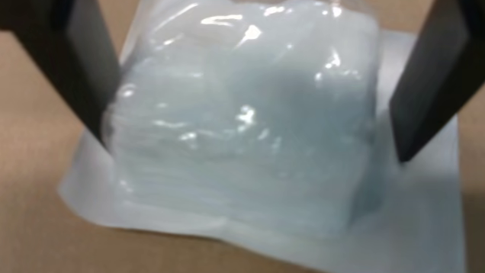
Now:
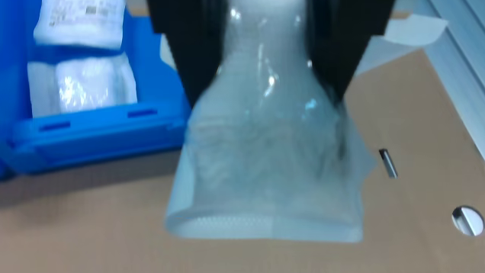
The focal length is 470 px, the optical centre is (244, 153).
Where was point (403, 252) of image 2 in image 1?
out of view
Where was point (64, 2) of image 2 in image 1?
out of view
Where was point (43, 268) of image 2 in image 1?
out of view
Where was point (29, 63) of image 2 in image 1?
out of view
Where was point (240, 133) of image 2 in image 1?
moved
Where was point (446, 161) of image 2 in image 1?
out of view
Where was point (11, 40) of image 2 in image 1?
out of view
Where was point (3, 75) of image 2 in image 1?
out of view
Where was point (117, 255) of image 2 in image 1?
out of view
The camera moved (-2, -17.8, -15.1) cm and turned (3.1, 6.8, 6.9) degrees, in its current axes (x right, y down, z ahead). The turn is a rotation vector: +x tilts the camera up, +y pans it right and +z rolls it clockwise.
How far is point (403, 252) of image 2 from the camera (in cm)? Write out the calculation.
Same point in image 1: out of view, so can't triangulate
Estimated depth ≈ 34.8 cm
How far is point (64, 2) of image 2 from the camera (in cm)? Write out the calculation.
Same point in image 1: out of view, so can't triangulate
Estimated depth ≈ 39.6 cm
